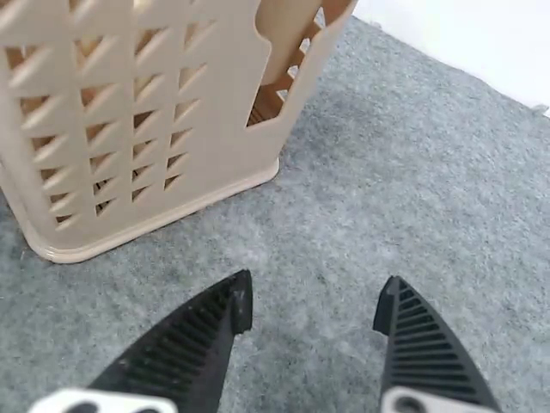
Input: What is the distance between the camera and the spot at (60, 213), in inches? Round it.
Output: Roughly 6 in from the viewpoint.
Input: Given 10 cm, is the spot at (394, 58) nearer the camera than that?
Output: no
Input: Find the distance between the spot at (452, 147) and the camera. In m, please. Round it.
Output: It's roughly 0.29 m from the lens.
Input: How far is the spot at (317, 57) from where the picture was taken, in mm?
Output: The spot at (317, 57) sits about 181 mm away.
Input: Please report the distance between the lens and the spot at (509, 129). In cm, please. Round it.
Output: 32 cm from the camera.
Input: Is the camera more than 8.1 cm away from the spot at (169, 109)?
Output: yes
